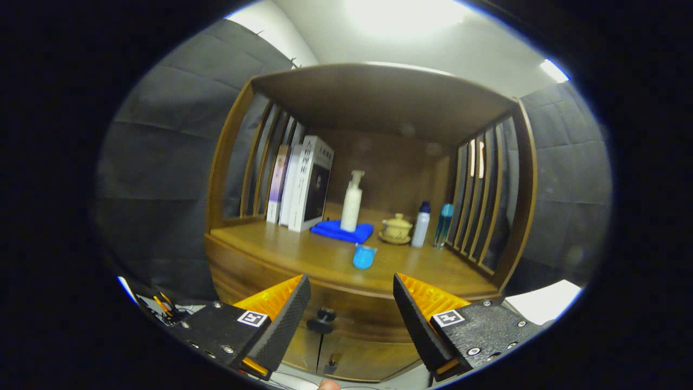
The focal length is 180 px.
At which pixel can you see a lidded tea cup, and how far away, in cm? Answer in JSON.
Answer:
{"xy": [397, 227], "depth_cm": 42.2}

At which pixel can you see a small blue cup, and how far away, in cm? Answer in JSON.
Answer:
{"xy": [364, 255], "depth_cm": 26.6}

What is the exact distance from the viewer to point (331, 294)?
0.667 ft

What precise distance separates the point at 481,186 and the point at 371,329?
16.20 inches

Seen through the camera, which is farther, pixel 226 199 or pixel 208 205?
pixel 226 199

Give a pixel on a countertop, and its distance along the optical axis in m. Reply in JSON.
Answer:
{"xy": [325, 260], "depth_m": 0.277}

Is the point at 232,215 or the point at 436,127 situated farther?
the point at 232,215

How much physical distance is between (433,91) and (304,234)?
44.5cm

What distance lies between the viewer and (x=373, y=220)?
548 millimetres

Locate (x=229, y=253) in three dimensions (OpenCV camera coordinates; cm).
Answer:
(-20.3, 9.9, 23.7)

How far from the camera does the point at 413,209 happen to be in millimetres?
523

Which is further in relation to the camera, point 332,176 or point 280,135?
point 332,176

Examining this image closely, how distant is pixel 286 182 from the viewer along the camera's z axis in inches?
16.87

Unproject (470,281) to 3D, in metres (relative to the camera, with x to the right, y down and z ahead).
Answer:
(0.196, 0.148, 0.211)

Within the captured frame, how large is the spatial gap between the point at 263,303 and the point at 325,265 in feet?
0.567

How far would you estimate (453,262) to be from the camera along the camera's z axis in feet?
0.980

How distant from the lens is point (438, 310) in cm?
7.8

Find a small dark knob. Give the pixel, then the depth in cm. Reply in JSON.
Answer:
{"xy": [324, 319], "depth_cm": 20.4}

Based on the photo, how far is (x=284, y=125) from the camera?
0.427m

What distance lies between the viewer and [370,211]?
550 mm

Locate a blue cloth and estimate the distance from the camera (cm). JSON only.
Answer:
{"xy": [338, 233], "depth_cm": 41.2}

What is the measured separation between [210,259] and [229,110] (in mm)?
895

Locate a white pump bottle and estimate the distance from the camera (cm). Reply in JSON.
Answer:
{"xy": [352, 203], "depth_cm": 45.9}
